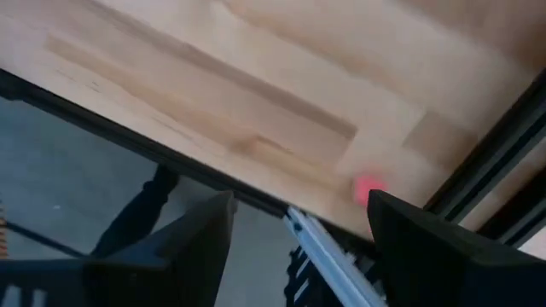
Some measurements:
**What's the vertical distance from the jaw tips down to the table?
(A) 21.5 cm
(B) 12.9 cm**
B

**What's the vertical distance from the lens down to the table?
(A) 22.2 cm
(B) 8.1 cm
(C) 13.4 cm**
A

